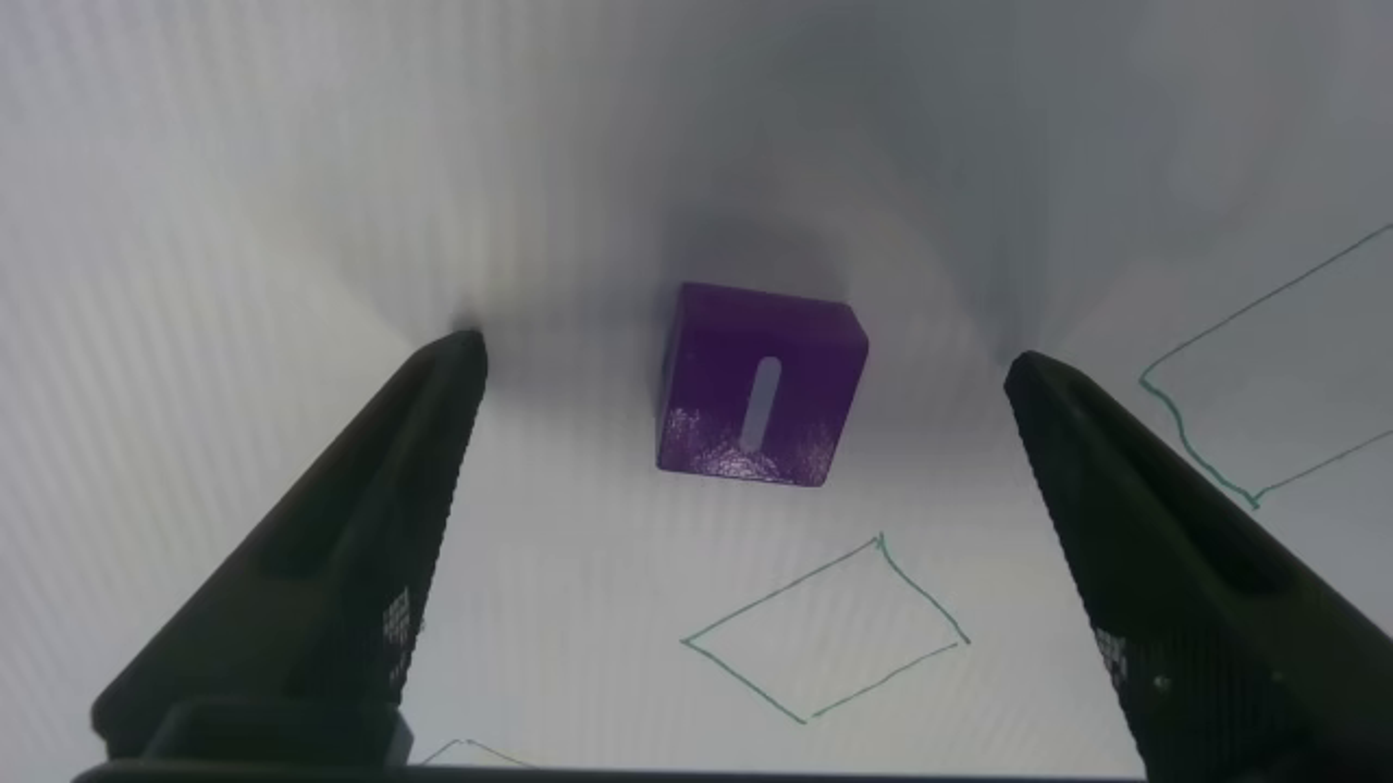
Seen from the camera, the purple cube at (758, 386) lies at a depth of 11cm.
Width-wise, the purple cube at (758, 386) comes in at 3cm.
